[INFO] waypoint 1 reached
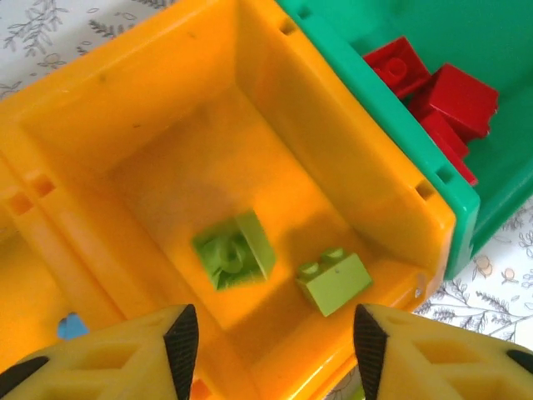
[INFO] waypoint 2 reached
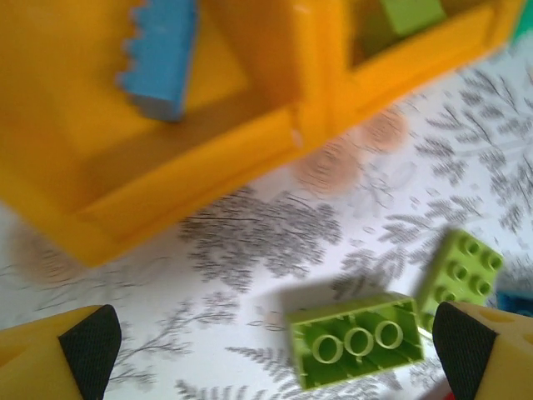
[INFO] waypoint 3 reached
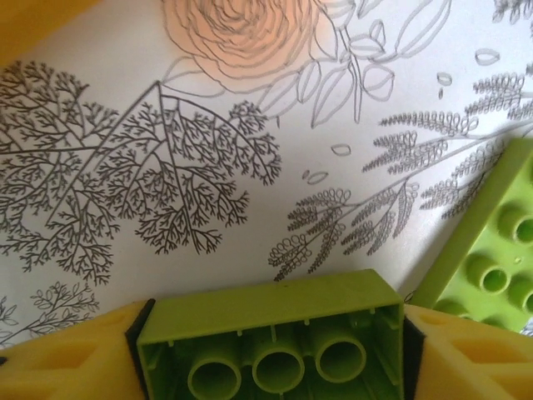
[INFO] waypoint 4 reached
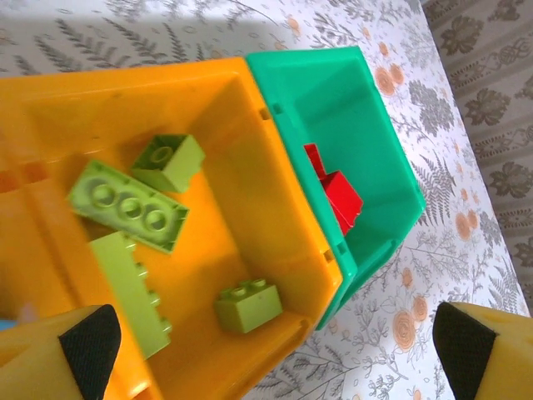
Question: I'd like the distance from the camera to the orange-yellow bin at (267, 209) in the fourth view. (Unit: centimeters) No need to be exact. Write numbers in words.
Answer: Twenty centimetres

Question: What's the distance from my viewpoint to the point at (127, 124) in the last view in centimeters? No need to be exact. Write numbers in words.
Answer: Eighteen centimetres

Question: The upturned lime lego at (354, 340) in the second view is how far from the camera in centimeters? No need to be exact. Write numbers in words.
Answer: Sixteen centimetres

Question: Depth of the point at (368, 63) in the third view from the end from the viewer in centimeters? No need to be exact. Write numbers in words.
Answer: Fifteen centimetres

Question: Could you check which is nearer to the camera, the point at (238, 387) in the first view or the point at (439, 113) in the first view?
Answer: The point at (238, 387) in the first view

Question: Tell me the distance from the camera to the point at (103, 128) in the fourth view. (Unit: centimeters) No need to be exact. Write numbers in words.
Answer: Seventeen centimetres

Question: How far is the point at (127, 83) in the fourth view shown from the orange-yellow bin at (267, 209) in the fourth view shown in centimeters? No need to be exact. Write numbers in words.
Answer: Ten centimetres

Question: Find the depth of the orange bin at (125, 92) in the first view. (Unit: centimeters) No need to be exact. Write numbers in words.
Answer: Fourteen centimetres

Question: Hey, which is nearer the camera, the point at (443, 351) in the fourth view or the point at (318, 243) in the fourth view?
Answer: The point at (443, 351) in the fourth view

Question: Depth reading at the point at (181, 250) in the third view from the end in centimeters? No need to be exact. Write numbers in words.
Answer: Seventeen centimetres

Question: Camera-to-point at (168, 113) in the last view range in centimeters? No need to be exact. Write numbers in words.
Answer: Nineteen centimetres

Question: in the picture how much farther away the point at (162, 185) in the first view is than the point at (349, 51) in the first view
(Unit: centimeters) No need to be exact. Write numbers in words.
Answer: Six centimetres

